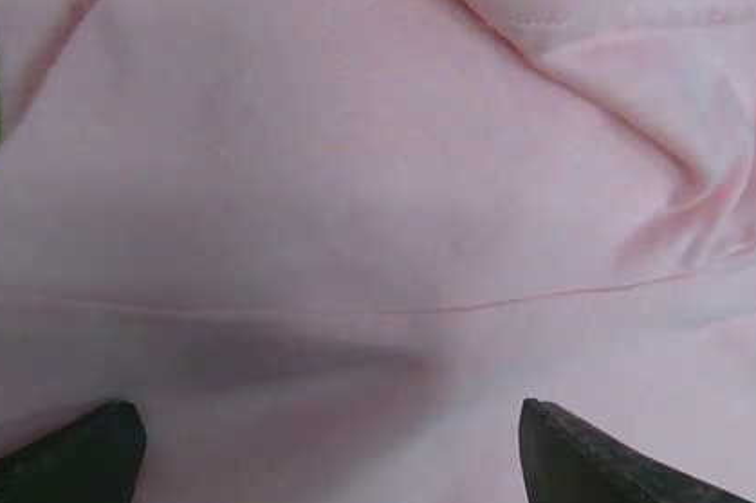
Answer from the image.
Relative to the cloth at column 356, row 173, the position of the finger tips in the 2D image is lower.
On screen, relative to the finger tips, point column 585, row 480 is lower.
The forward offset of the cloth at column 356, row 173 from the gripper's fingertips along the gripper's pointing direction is 1.7 inches.
